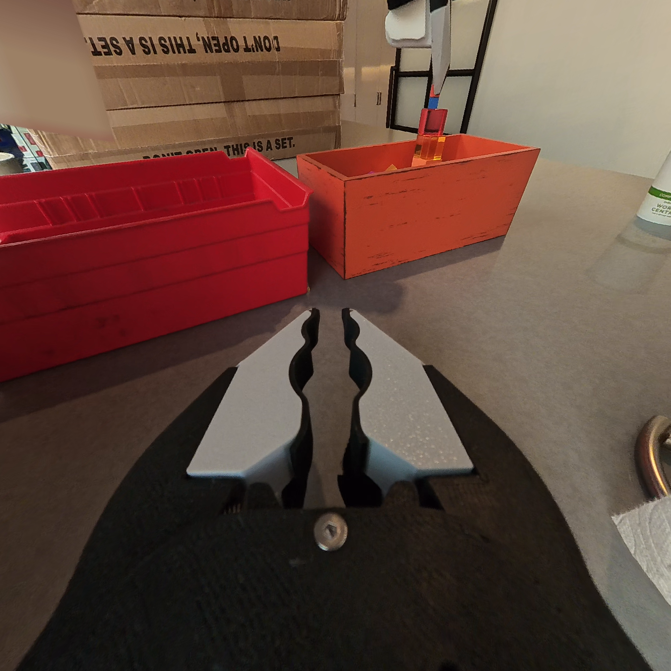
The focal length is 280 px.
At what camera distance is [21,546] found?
142 mm

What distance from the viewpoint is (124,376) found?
22.2cm

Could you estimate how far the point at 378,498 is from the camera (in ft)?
0.50

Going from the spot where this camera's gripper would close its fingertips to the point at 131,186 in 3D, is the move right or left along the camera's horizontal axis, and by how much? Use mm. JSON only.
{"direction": "left", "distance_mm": 237}

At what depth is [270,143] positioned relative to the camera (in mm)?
724

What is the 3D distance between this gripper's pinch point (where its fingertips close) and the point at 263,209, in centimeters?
11.6

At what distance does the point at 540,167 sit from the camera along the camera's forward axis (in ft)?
2.11

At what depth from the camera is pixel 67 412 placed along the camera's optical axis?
0.652ft

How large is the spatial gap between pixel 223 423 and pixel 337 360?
15.7cm

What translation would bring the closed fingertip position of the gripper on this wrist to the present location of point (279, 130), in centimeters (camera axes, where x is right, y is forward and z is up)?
(-14.0, 56.3, 50.9)

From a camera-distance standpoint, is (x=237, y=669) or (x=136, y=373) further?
(x=136, y=373)

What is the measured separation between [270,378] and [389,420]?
0.128 ft

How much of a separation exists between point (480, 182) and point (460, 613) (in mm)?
372

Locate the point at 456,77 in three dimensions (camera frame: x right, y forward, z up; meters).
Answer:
(0.936, 2.176, 1.995)

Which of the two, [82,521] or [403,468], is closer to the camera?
[403,468]

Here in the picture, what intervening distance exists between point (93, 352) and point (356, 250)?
255 millimetres

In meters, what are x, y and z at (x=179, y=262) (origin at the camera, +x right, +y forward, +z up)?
(-0.119, 0.214, 0.055)

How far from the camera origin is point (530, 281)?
0.30 m

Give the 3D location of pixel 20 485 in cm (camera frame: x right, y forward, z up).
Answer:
(-18.3, 16.3, -8.7)

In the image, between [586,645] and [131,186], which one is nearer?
[586,645]

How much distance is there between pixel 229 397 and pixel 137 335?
0.691 feet

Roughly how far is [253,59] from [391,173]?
24.11 inches

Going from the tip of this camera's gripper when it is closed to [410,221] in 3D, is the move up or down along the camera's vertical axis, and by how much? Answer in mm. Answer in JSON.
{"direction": "up", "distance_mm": 110}

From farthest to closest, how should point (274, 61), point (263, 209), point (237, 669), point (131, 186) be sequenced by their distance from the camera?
1. point (274, 61)
2. point (131, 186)
3. point (263, 209)
4. point (237, 669)

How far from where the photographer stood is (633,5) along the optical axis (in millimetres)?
1358

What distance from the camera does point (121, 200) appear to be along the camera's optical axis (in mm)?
331

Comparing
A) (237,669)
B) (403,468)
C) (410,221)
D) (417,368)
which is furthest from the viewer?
(410,221)
